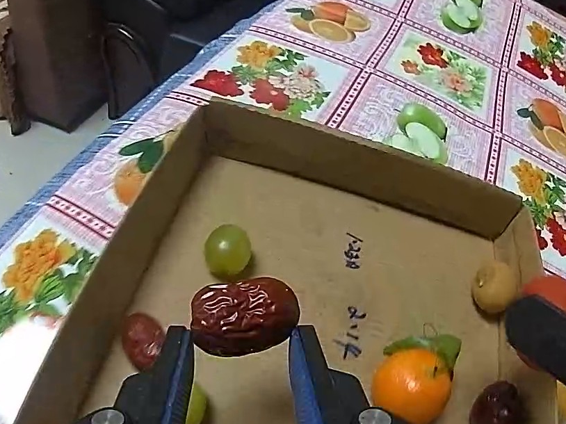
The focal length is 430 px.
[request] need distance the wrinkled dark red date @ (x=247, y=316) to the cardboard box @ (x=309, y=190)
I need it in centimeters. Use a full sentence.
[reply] The wrinkled dark red date @ (x=247, y=316) and the cardboard box @ (x=309, y=190) are 14.5 centimeters apart.
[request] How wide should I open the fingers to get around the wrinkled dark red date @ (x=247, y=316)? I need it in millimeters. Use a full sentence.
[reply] The wrinkled dark red date @ (x=247, y=316) is approximately 21 millimeters in width.
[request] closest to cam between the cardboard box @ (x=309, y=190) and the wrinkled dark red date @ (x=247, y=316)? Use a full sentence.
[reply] The cardboard box @ (x=309, y=190) and the wrinkled dark red date @ (x=247, y=316) differ in depth, and the closer of them is the wrinkled dark red date.
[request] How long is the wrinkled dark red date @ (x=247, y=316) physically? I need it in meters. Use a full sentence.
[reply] Measured end to end, the wrinkled dark red date @ (x=247, y=316) is approximately 0.032 meters.
